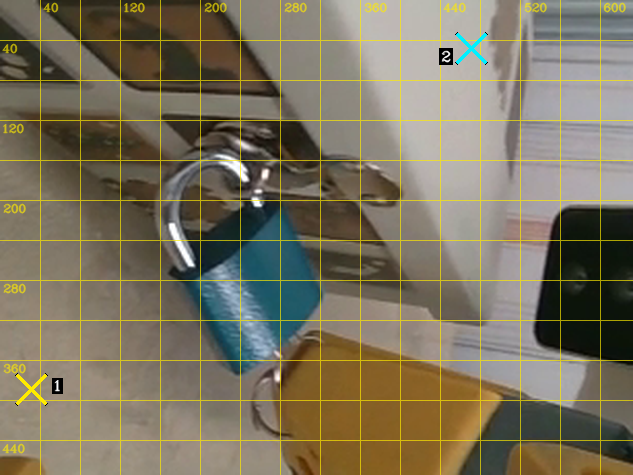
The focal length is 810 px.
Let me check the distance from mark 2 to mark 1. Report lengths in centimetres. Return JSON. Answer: {"estimate_cm": 11.9}
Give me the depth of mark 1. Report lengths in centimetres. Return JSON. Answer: {"estimate_cm": 17.5}
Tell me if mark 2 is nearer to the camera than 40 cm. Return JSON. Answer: {"estimate": true}
